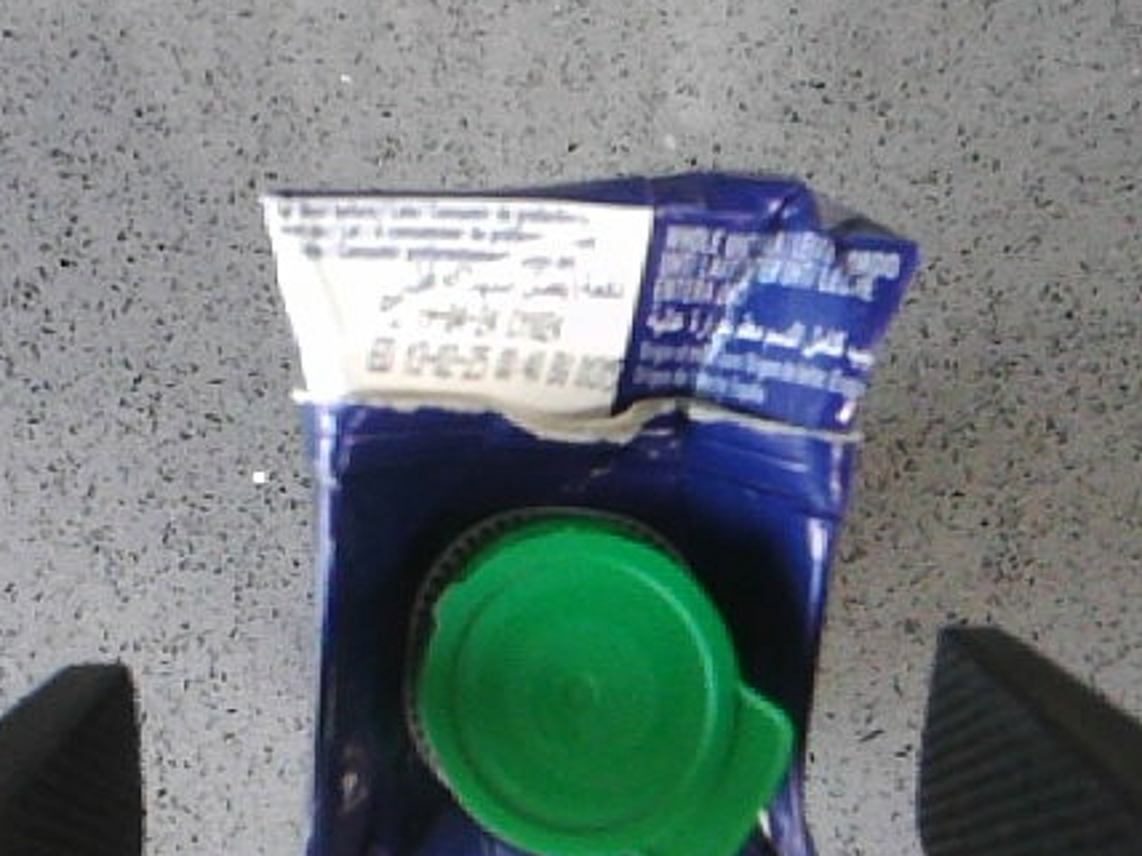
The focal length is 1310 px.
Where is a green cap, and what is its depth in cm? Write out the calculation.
Pixel: (585, 721)
Edge pixels: (435, 590), (760, 815)
Apparent size = √((760 − 435)² + (815 − 590)²) = 395 px
Real size ≈ 3.8 cm
Distance from the camera = focal length × real size / apparent size = 1310 × 3.8 / 395 = 12.6 cm
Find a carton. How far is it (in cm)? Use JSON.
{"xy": [596, 412], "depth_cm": 13.8}
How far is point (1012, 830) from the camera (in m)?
0.10
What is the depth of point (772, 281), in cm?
13.7
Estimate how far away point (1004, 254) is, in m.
0.35
